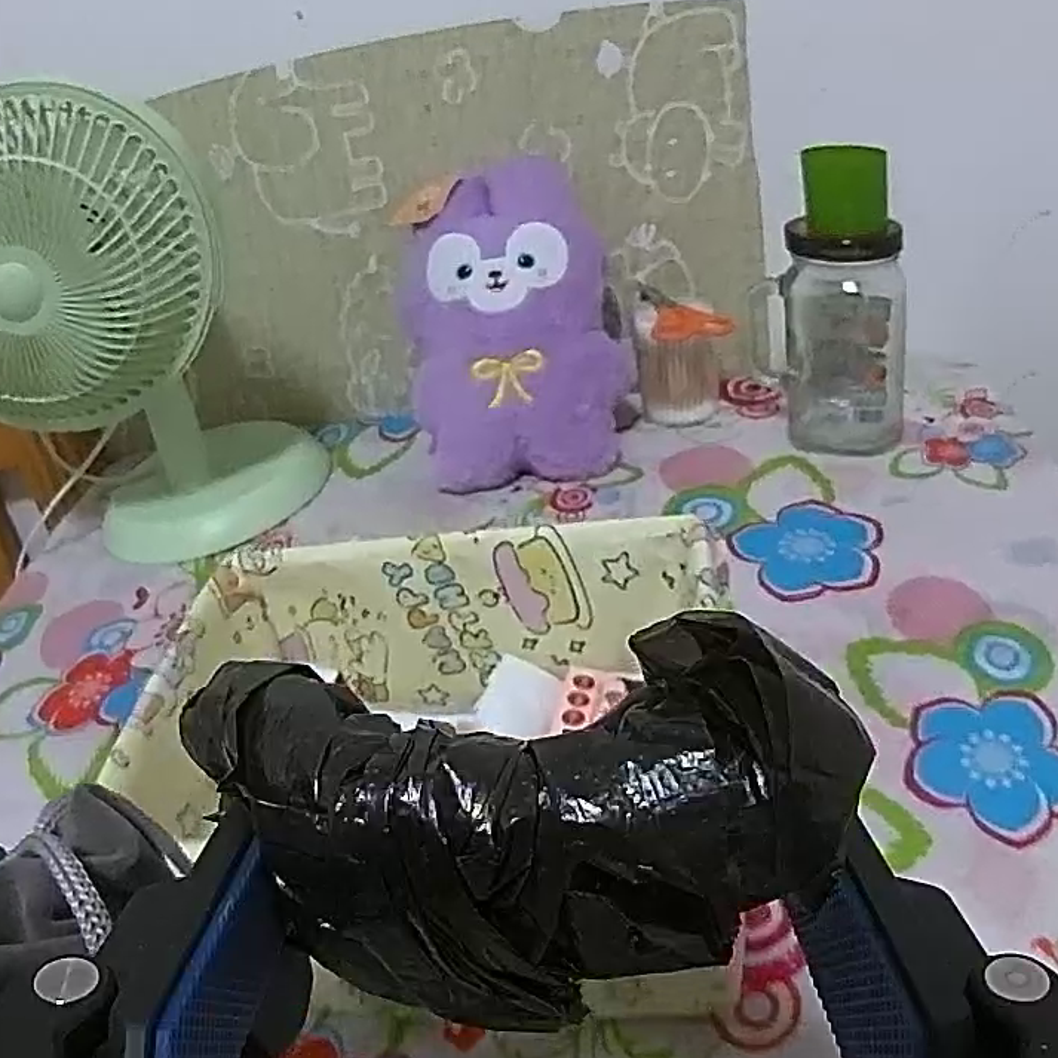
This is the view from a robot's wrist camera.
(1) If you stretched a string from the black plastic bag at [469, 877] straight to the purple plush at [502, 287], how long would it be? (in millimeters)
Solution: The black plastic bag at [469, 877] and the purple plush at [502, 287] are 507 millimeters apart.
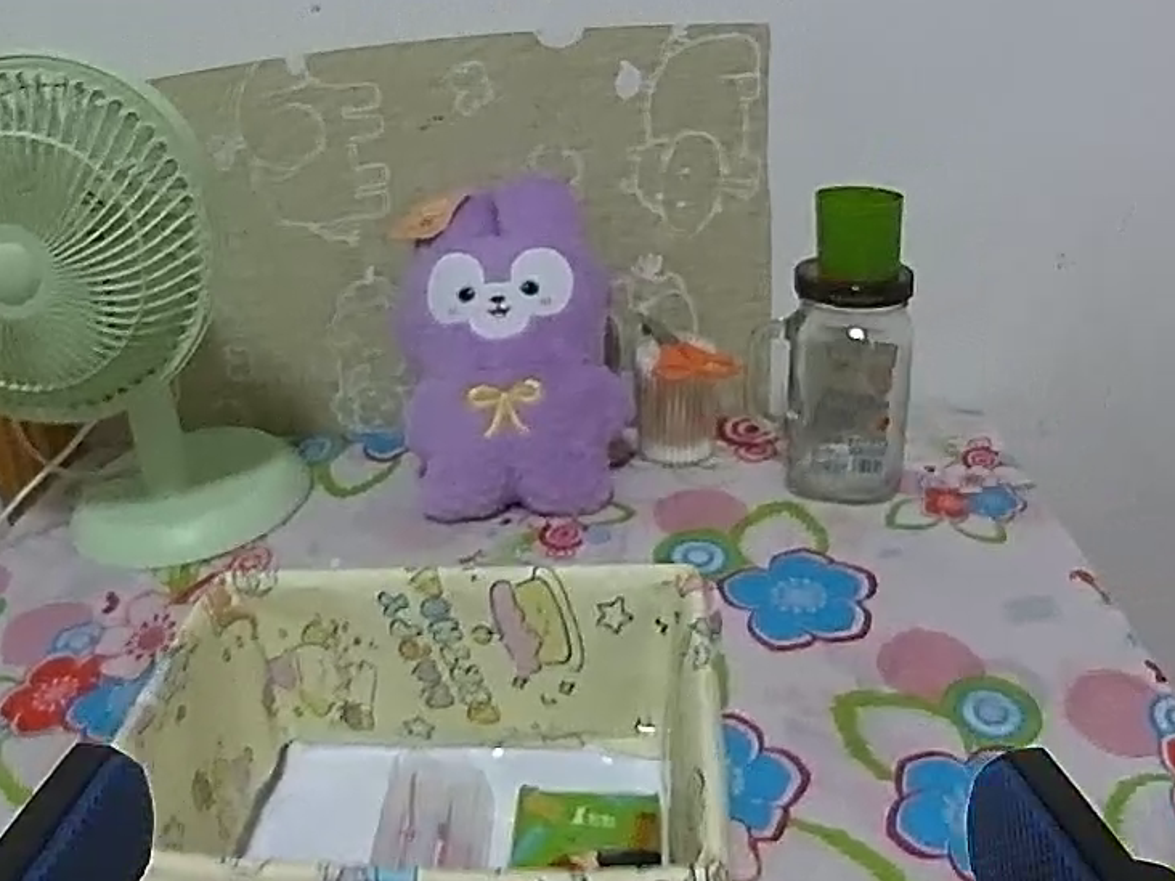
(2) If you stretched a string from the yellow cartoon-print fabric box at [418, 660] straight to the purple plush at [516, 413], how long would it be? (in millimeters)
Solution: The yellow cartoon-print fabric box at [418, 660] and the purple plush at [516, 413] are 232 millimeters apart.
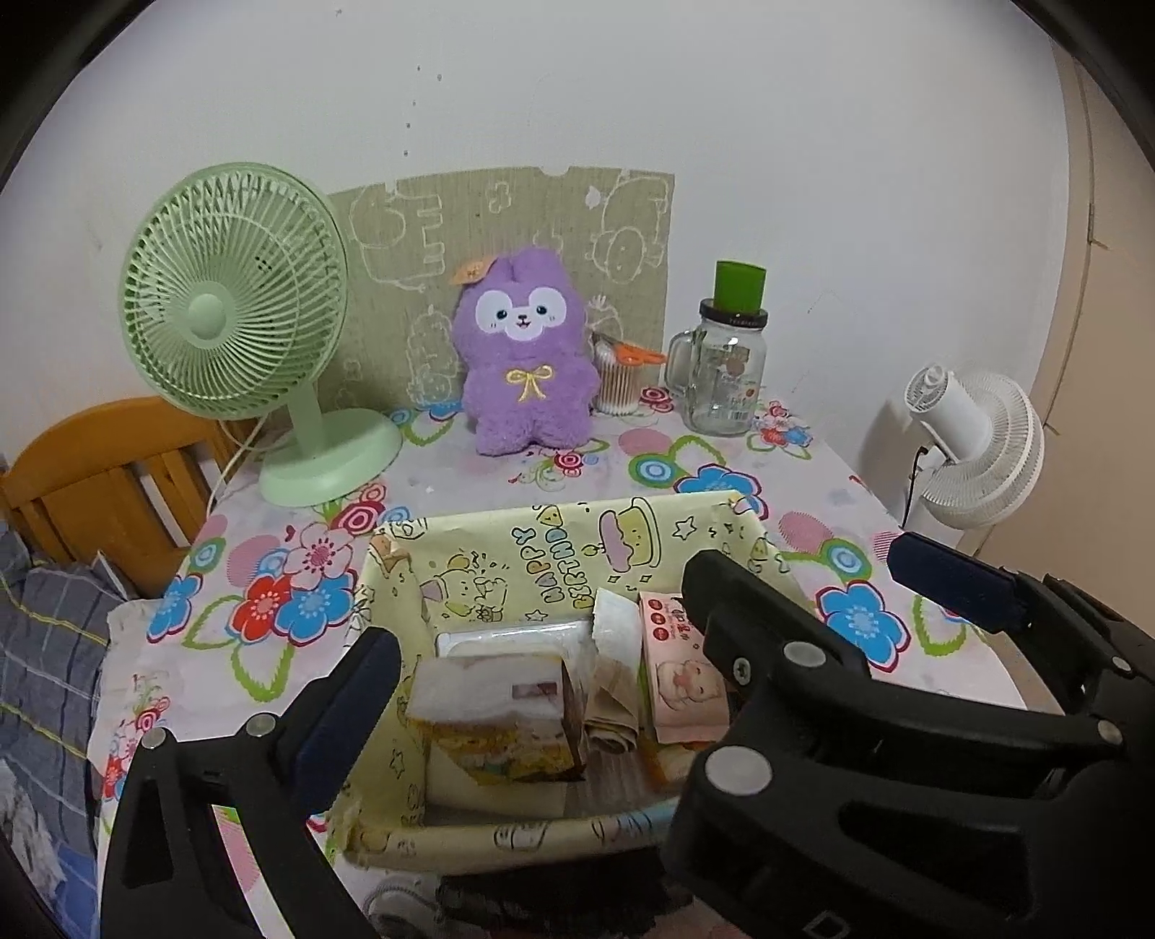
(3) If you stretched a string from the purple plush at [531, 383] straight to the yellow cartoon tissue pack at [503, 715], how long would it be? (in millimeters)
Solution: The purple plush at [531, 383] and the yellow cartoon tissue pack at [503, 715] are 342 millimeters apart.
